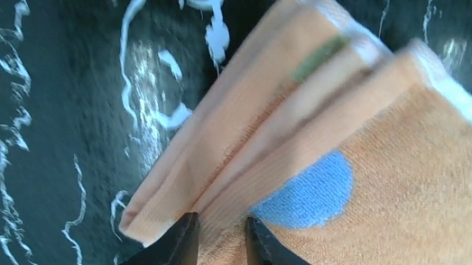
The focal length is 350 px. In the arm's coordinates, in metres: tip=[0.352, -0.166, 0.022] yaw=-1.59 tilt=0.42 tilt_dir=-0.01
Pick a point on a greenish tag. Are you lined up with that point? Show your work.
Greenish tag: pixel (320, 57)
Spot straight below the gripper: (221, 225)
Gap right in the picture ≈ 0.034 m
Gap up in the picture ≈ 0.069 m
Picture right, in the arm's axes = (cos(yaw), sin(yaw)) = (cos(-1.59), sin(-1.59)) = (-0.019, -1.000)
Picture up, in the arm's axes = (-sin(yaw), cos(yaw)) = (1.000, -0.019)
Move = gap right · picture right + gap up · picture up = 0.034 · (-0.019, -1.000) + 0.069 · (1.000, -0.019) = (0.068, -0.035) m
Goal = tip + move = (0.352, -0.166) + (0.068, -0.035) = (0.420, -0.201) m
Length of the move = √(0.068² + (-0.035)²) = 0.076 m
Lined up (within 0.02 m)? 0.076 ≥ 0.02, so no
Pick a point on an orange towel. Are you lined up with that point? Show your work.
Orange towel: pixel (387, 204)
Spot straight below the gripper: (221, 225)
Gap right in the picture ≈ 0.068 m
Gap up in the picture ≈ 0.012 m
Picture right, in the arm's axes = (cos(yaw), sin(yaw)) = (cos(-1.59), sin(-1.59)) = (-0.019, -1.000)
Picture up, in the arm's axes = (-sin(yaw), cos(yaw)) = (1.000, -0.019)
Move = gap right · picture right + gap up · picture up = 0.068 · (-0.019, -1.000) + 0.012 · (1.000, -0.019) = (0.011, -0.068) m
Goal = tip + move = (0.352, -0.166) + (0.011, -0.068) = (0.363, -0.234) m
Length of the move = √(0.011² + (-0.068)²) = 0.069 m
Lined up (within 0.02 m)? 0.069 ≥ 0.02, so no
